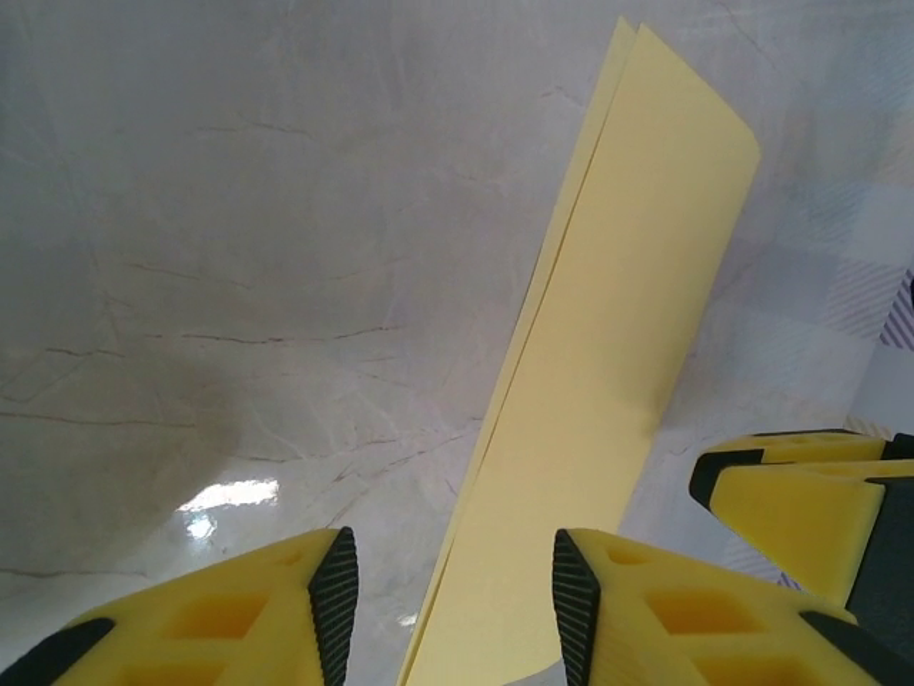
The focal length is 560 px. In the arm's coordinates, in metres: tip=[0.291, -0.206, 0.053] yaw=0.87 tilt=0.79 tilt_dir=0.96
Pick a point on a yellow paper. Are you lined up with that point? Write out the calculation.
Yellow paper: at (664, 163)
Going straight down, the gripper lands at: (331, 470)
Gap right in the image ≈ 0.122 m
Gap up in the image ≈ 0.053 m
Image right, in the arm's axes = (cos(yaw), sin(yaw)) = (cos(0.87), sin(0.87)) = (0.645, 0.764)
Image up, in the arm's axes = (-sin(yaw), cos(yaw)) = (-0.764, 0.645)
Move = gap right × image right + gap up × image up = 0.122 × (0.645, 0.764) + 0.053 × (-0.764, 0.645) = (0.038, 0.127) m
Target = tip + move = (0.291, -0.206) + (0.038, 0.127) = (0.329, -0.079) m
Distance to move = √(0.038² + 0.127²) = 0.133 m
Lined up (within 0.02 m)? 0.133 ≥ 0.02, so no
